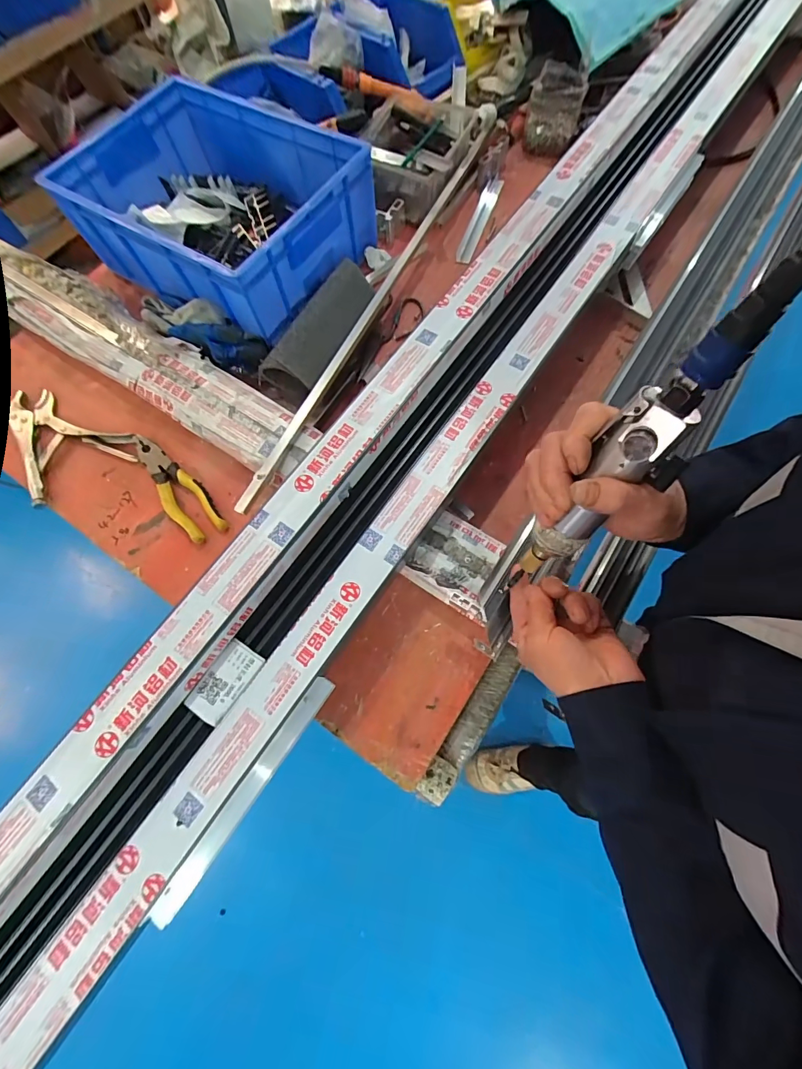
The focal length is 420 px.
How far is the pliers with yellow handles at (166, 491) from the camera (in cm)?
57.4
